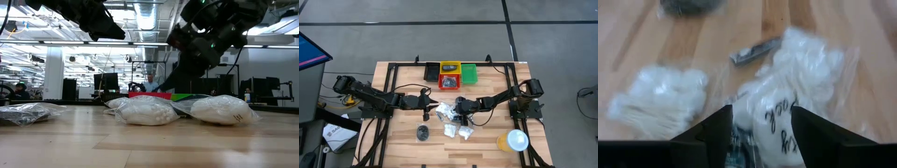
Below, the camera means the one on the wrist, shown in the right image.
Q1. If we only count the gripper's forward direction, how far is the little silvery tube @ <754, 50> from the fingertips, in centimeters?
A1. The along-axis distance from the fingertips to the little silvery tube @ <754, 50> works out to 10.2 centimeters.

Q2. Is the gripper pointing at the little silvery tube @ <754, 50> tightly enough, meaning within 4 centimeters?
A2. Yes.

